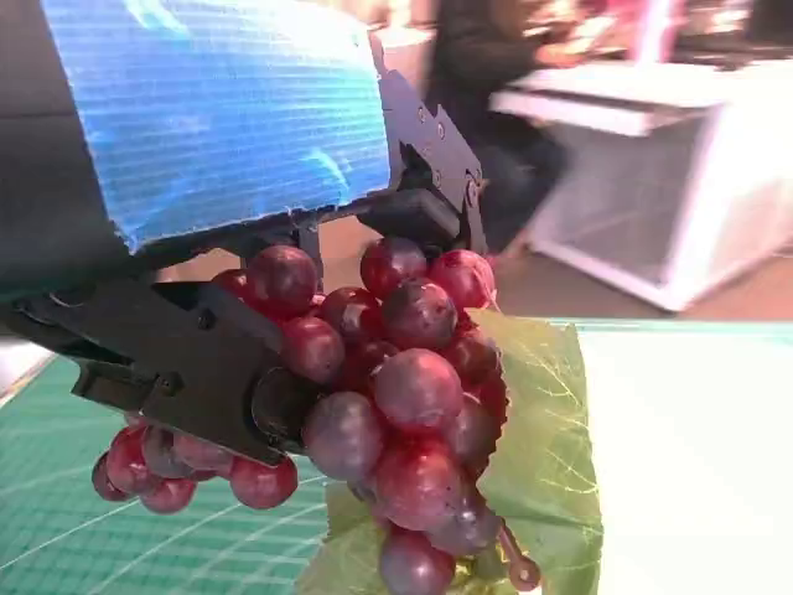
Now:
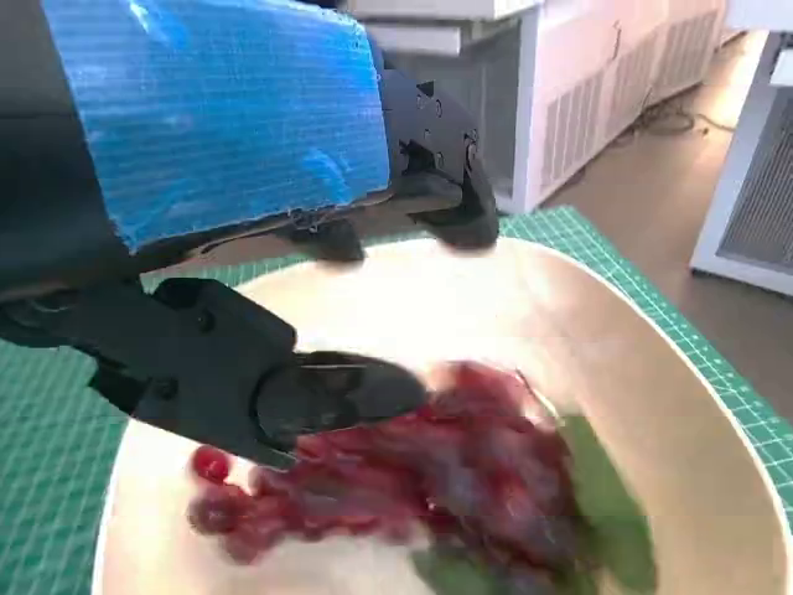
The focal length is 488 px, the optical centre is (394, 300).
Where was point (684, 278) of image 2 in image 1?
out of view
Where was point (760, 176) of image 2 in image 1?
out of view
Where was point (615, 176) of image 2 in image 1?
out of view
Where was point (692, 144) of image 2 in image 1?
out of view
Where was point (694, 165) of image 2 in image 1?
out of view
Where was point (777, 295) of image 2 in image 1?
out of view
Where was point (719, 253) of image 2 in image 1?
out of view
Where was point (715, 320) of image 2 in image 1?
out of view
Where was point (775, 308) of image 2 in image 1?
out of view
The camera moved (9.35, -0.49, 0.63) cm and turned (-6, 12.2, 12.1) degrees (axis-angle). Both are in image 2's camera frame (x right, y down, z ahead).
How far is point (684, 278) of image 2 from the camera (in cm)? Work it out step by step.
Match in image 1: out of view, so can't triangulate
Depth ≈ 146.4 cm
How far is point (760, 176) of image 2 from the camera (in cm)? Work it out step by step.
Match in image 1: out of view, so can't triangulate
Depth ≈ 124.1 cm
